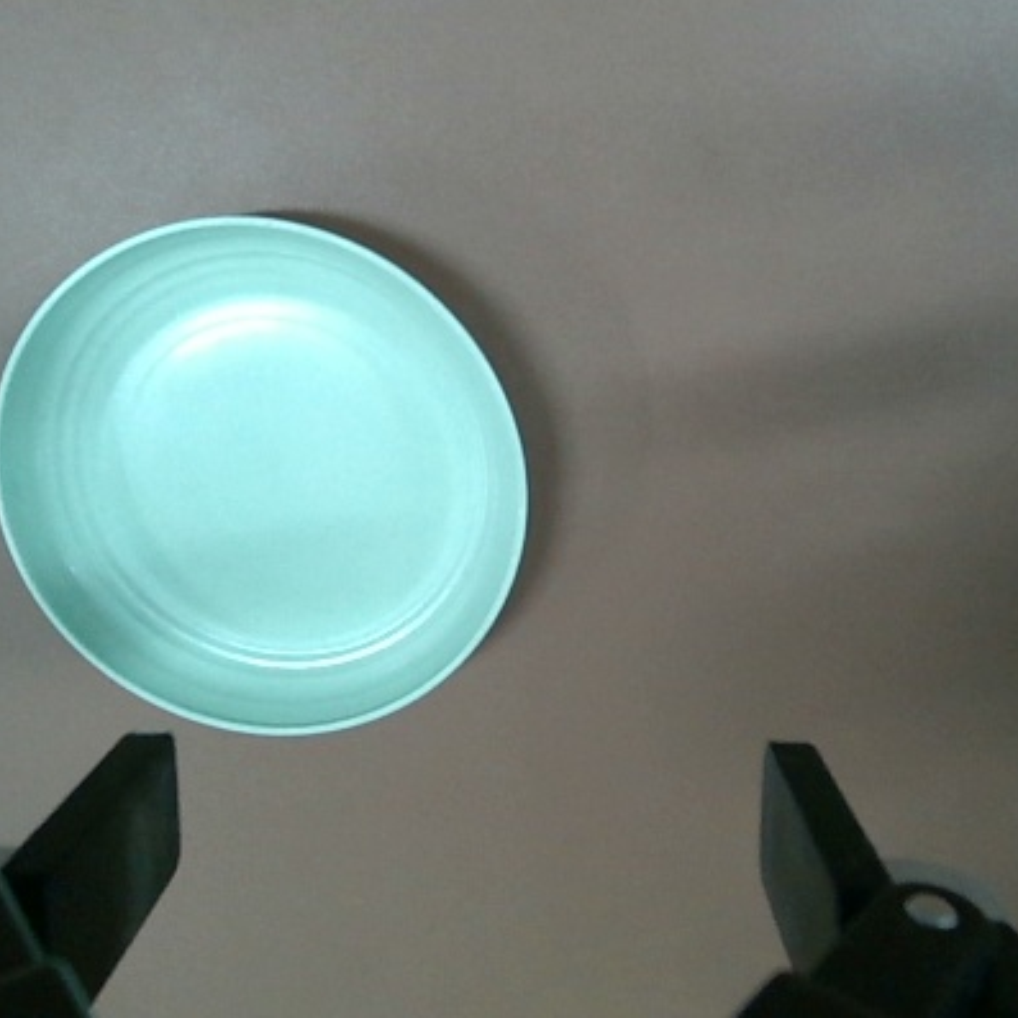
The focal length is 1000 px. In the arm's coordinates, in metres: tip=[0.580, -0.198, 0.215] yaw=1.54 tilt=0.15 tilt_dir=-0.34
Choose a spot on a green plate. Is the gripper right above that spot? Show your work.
Green plate: at (260, 460)
Spot straight below the gripper: (532, 444)
Error right in the picture ≈ -0.105 m
Error up in the picture ≈ -0.004 m
Picture right, in the arm's axes = (cos(yaw), sin(yaw)) = (cos(1.54), sin(1.54)) = (0.031, 1.000)
Picture up, in the arm's axes = (-sin(yaw), cos(yaw)) = (-1.000, 0.031)
Move = error right * picture right + error up * picture up = -0.105 * (0.031, 1.000) + (-0.004) * (-1.000, 0.031) = (0.001, -0.105) m
Target = tip + move = (0.580, -0.198) + (0.001, -0.105) = (0.581, -0.303) m
Length of the move = sqrt(0.001^2 + (-0.105)^2) = 0.105 m
Lined up (within 0.02 m)? 0.105 >= 0.02, so no
